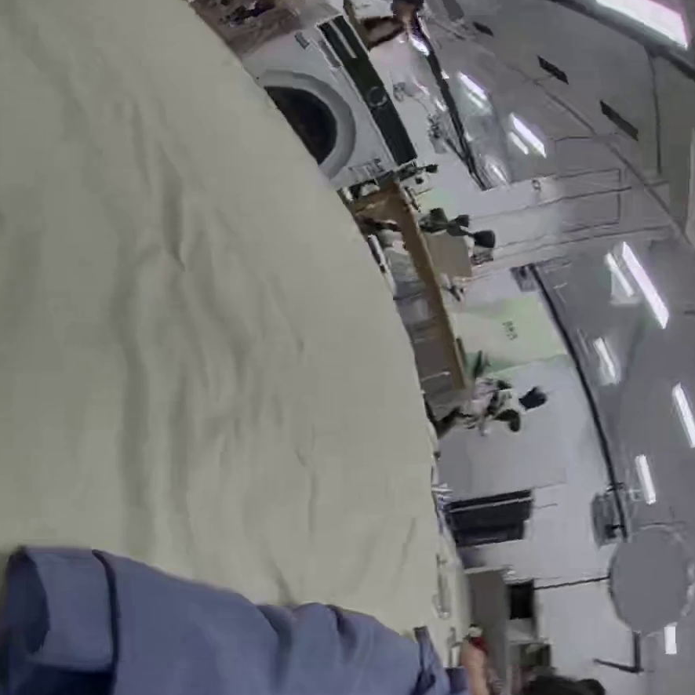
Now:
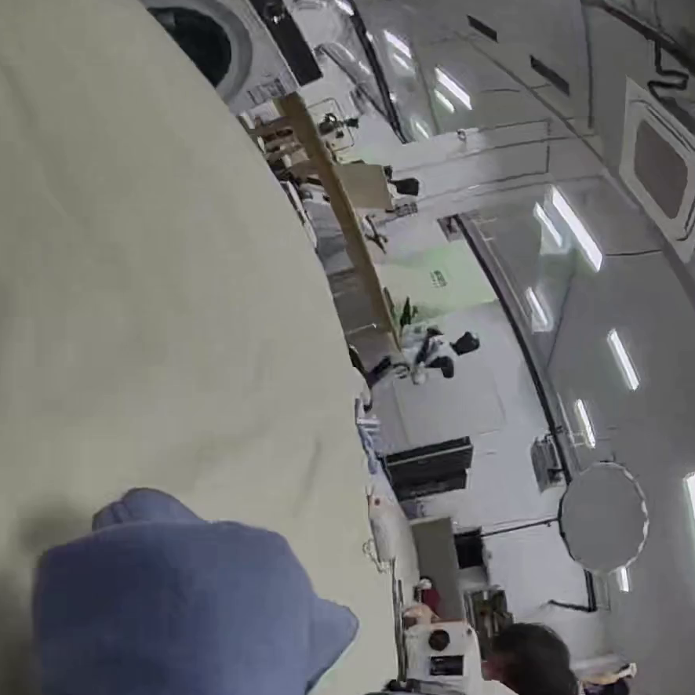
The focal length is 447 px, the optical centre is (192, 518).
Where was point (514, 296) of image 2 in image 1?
[583, 346]
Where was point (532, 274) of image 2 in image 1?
[601, 324]
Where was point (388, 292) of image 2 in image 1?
[461, 342]
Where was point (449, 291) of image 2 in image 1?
[520, 344]
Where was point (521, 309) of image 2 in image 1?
[589, 358]
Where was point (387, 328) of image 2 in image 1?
[458, 379]
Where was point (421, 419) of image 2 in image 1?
[486, 470]
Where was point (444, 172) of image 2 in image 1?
[519, 221]
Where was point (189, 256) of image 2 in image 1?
[347, 395]
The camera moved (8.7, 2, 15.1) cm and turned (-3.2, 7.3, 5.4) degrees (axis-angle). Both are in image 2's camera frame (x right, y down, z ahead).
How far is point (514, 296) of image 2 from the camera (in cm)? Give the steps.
Match in image 1: (583, 346)
Lens distortion: too large to triangulate
Depth by eye ≈ 539.7 cm
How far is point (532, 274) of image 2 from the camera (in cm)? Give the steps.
Match in image 1: (601, 324)
Lens distortion: too large to triangulate
Depth by eye ≈ 519.6 cm
